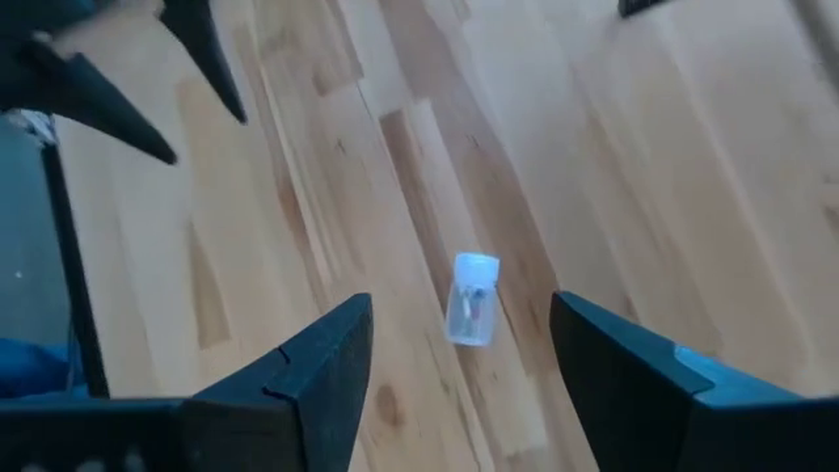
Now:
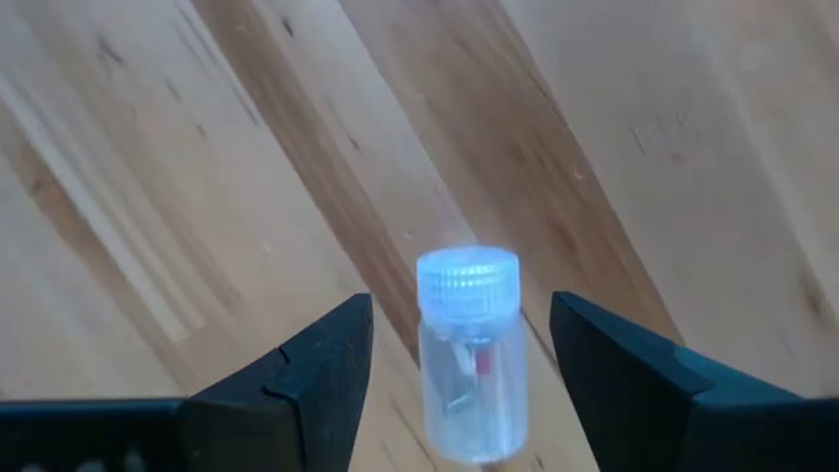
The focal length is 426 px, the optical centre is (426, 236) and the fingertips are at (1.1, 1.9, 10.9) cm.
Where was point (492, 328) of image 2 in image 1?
[481, 292]
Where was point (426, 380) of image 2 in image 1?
[447, 321]
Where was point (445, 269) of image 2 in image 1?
[467, 259]
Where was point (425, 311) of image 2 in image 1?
[456, 276]
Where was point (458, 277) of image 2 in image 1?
[472, 263]
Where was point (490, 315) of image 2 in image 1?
[482, 284]
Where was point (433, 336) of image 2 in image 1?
[457, 290]
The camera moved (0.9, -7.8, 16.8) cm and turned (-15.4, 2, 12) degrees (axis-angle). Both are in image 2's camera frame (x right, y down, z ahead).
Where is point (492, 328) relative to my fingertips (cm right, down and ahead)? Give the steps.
Same point in image 1: (481, 292)
Lens distortion: small
Corrected for the turn = (481, 292) rotated by (15.4, -2, -12) degrees = (465, 166)
Disparity in y = 166 - 328 = -162 px
Pixels from centre = 166 - 236 = -70 px
Depth = (focal length * move down - pixels from centre * move ahead) / disparity = (426 * (-7.8) - (-70) * 16.8) / (-162) = (-3322.8 - (-1176)) / (-162) = -2146.8 / (-162) = 13.3 cm
Right of the camera = (x - centre x) * depth / focal length = (492 - 426) * 13.3 / 426 = 2.1 cm
Down from the camera = (y - centre y) * depth / focal length = (328 - 236) * 13.3 / 426 = 2.9 cm
From the fingertips = (right, down, depth) - fingertips = (2.1, 2.9, 13.3) - (1.1, 1.9, 10.9) = (1.0, 1.0, 2.4) cm
Would closing now pinch that exact spot? no
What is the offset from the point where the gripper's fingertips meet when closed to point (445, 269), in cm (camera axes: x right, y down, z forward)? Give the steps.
Same point in image 1: (467, 259)
Lens distortion: small
Corrected for the turn = (467, 259) rotated by (15.4, -2, -12) degrees = (445, 136)
Disparity in y = 136 - 269 = -133 px
Pixels from centre = 136 - 236 = -100 px
Depth = (focal length * move down - pixels from centre * move ahead) / disparity = (426 * (-7.8) - (-100) * 16.8) / (-133) = (-3322.8 - (-1680)) / (-133) = -1642.8 / (-133) = 12.4 cm
Right of the camera = (x - centre x) * depth / focal length = (445 - 426) * 12.4 / 426 = 0.6 cm
Down from the camera = (y - centre y) * depth / focal length = (269 - 236) * 12.4 / 426 = 1.0 cm
From the fingertips = (right, down, depth) - fingertips = (0.6, 1.0, 12.4) - (1.1, 1.9, 10.9) = (-0.5, -0.9, 1.5) cm
Would closing now pinch that exact spot? no
